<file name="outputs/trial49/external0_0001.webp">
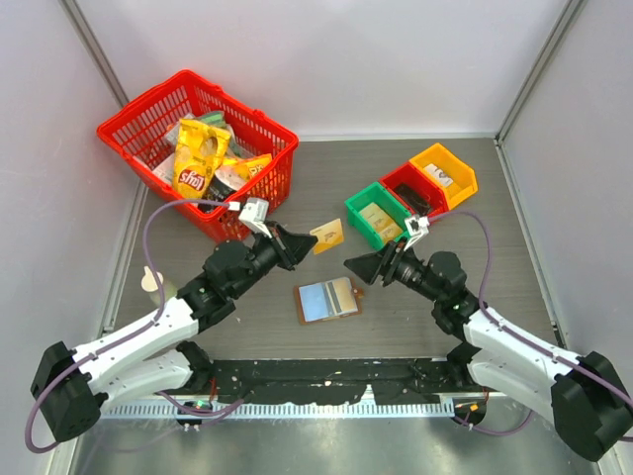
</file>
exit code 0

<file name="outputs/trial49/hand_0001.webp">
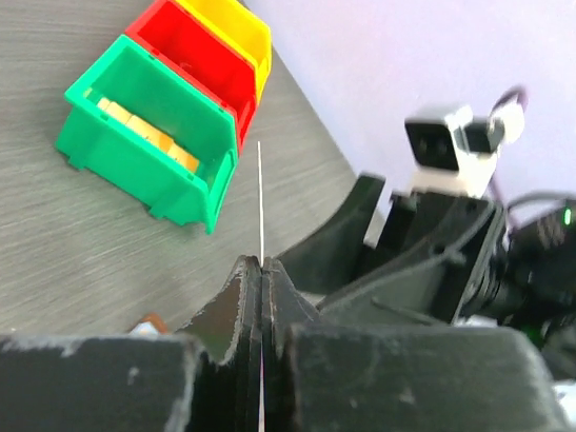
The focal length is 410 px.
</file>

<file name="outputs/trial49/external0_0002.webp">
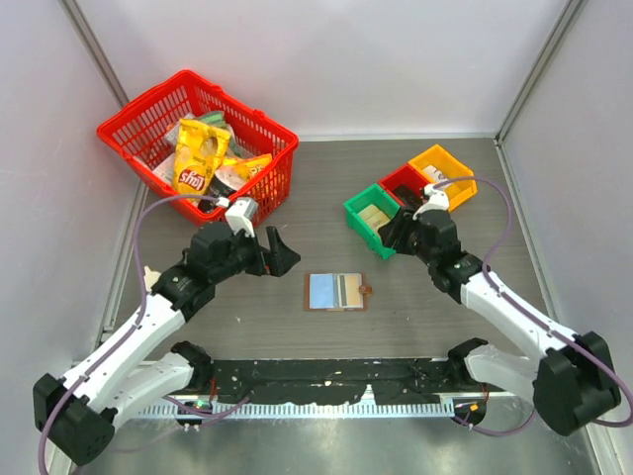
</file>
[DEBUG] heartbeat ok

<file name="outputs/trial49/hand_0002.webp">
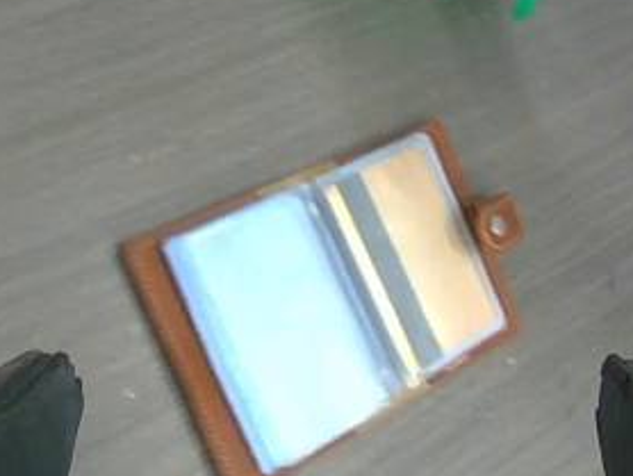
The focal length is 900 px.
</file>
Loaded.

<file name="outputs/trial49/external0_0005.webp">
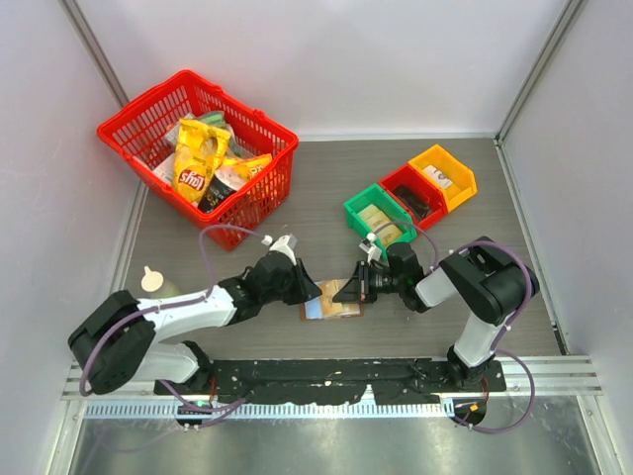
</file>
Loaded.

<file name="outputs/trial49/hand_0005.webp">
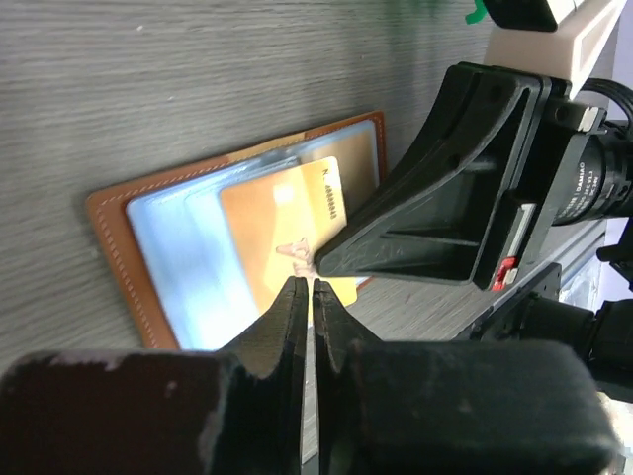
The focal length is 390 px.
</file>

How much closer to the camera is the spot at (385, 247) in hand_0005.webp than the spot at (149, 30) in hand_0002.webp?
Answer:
152 mm.
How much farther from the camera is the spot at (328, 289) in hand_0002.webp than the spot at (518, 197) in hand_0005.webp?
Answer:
179 mm.
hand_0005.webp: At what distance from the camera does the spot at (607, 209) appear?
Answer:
203 mm.
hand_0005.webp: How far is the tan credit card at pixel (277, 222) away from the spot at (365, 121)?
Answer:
82 mm.
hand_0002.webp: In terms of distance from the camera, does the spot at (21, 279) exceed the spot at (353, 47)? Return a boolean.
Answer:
False
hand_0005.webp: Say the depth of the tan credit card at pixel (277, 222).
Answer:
180 mm.
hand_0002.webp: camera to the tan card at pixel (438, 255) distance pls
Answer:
384 mm.
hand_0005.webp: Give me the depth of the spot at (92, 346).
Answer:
152 mm.
